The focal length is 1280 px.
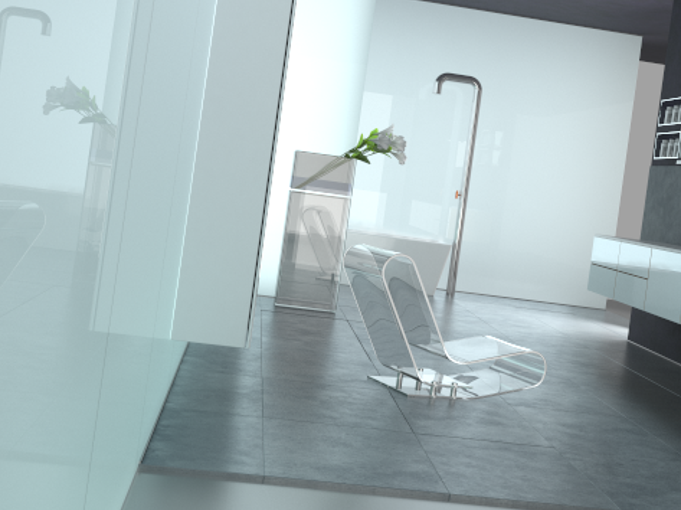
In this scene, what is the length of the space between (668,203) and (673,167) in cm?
36

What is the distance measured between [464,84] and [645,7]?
2.95 m

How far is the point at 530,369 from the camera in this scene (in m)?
8.43

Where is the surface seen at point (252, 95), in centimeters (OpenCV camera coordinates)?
(-44, -81, 649)

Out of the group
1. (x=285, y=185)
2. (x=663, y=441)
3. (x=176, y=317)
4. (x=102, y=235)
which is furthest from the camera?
(x=285, y=185)

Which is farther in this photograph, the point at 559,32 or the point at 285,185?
the point at 559,32

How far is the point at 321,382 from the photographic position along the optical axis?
26.5 feet

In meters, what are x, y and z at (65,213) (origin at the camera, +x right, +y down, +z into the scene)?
(-0.47, -0.07, 2.28)

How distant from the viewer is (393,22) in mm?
16768

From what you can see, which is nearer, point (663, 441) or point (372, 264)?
point (663, 441)

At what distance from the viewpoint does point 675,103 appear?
481 inches

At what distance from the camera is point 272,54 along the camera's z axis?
648 cm

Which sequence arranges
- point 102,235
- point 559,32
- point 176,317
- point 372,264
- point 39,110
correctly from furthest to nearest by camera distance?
point 559,32 → point 372,264 → point 176,317 → point 102,235 → point 39,110

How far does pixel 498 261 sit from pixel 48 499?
579 inches

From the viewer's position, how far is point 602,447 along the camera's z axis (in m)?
7.01

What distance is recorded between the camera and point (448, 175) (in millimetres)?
16952

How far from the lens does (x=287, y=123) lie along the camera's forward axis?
13.0 m

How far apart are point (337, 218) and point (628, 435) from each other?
5.27m

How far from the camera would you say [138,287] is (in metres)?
4.11

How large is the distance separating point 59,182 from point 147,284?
2333 millimetres

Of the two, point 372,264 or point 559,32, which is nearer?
point 372,264

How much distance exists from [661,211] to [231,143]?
7.21m

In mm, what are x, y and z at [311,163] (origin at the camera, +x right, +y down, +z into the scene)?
(-268, -873, 12208)
